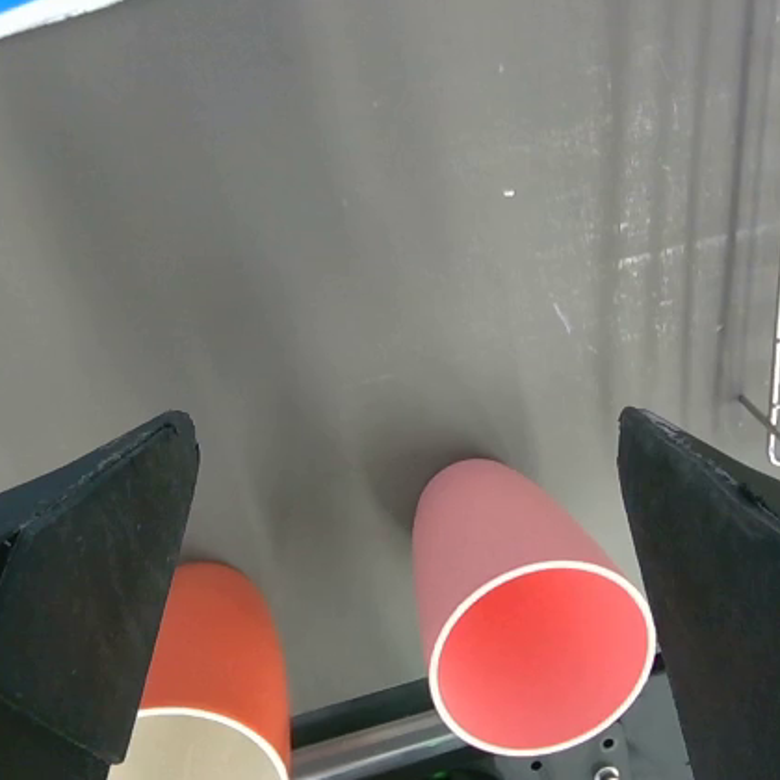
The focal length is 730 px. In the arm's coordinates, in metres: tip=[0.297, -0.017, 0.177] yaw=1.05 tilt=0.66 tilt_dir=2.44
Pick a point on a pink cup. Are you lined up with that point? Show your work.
Pink cup: pixel (539, 632)
Going straight down, the gripper lands at: (356, 297)
Gap right in the picture ≈ 0.067 m
Gap up in the picture ≈ -0.129 m
Picture right, in the arm's axes = (cos(yaw), sin(yaw)) = (cos(1.05), sin(1.05)) = (0.498, 0.867)
Picture up, in the arm's axes = (-sin(yaw), cos(yaw)) = (-0.867, 0.498)
Move = gap right × picture right + gap up × picture up = 0.067 × (0.498, 0.867) + (-0.129) × (-0.867, 0.498) = (0.145, -0.006) m
Goal = tip + move = (0.297, -0.017) + (0.145, -0.006) = (0.442, -0.023) m
Distance to move = √(0.145² + (-0.006)²) = 0.145 m
Lined up (within 0.02 m)? 0.145 ≥ 0.02, so no
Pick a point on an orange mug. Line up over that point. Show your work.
Orange mug: pixel (220, 669)
Going straight down, the gripper lands at: (356, 297)
Gap right in the picture ≈ -0.055 m
Gap up in the picture ≈ -0.118 m
Picture right, in the arm's axes = (cos(yaw), sin(yaw)) = (cos(1.05), sin(1.05)) = (0.498, 0.867)
Picture up, in the arm's axes = (-sin(yaw), cos(yaw)) = (-0.867, 0.498)
Move = gap right × picture right + gap up × picture up = -0.055 × (0.498, 0.867) + (-0.118) × (-0.867, 0.498) = (0.075, -0.106) m
Goal = tip + move = (0.297, -0.017) + (0.075, -0.106) = (0.372, -0.123) m
Distance to move = √(0.075² + (-0.106)²) = 0.130 m
Lined up before moving (within 0.02 m)? 0.130 ≥ 0.02, so no
